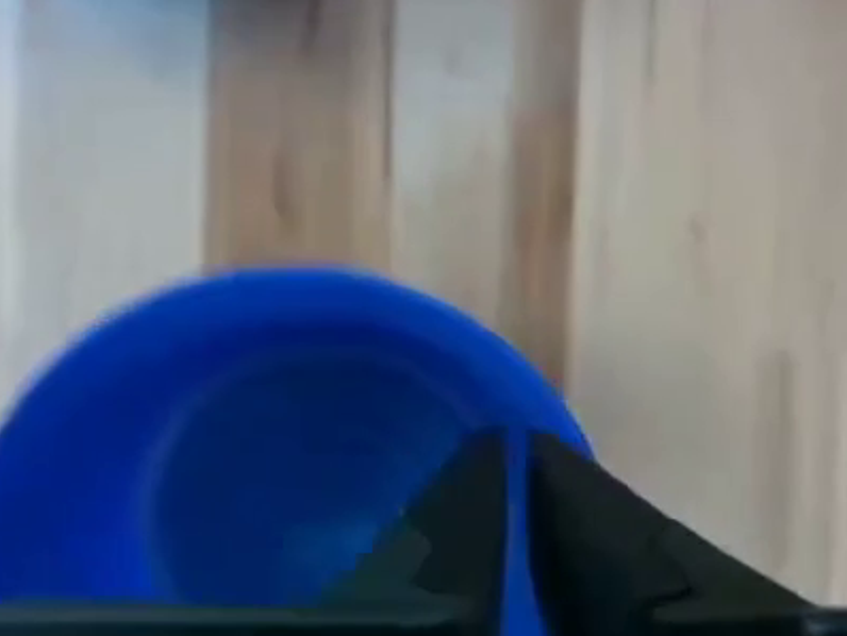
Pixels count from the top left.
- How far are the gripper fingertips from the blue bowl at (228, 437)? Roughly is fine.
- 7 cm away.
